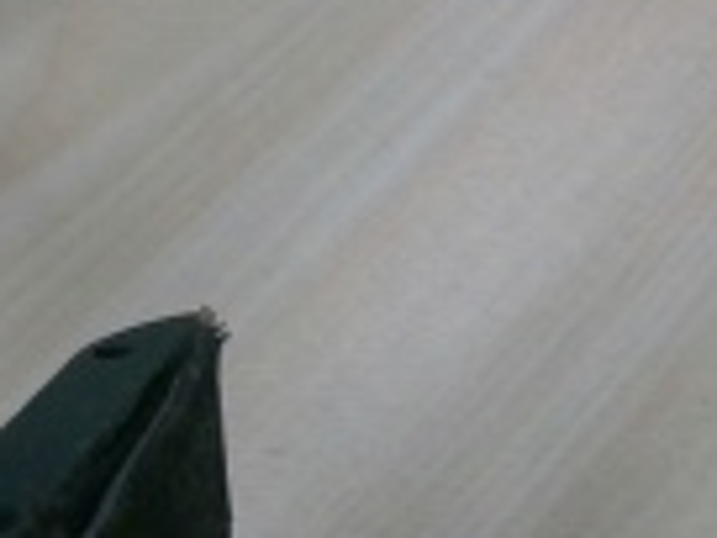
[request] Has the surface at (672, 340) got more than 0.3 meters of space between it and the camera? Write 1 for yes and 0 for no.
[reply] 0
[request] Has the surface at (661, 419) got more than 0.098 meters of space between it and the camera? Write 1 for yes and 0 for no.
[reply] 1
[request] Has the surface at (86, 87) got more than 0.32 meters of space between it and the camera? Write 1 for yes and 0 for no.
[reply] 0
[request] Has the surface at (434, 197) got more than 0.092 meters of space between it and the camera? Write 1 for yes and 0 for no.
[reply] 1
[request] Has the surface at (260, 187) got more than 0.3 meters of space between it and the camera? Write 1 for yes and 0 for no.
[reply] 0
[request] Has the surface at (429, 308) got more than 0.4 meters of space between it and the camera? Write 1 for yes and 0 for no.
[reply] 0
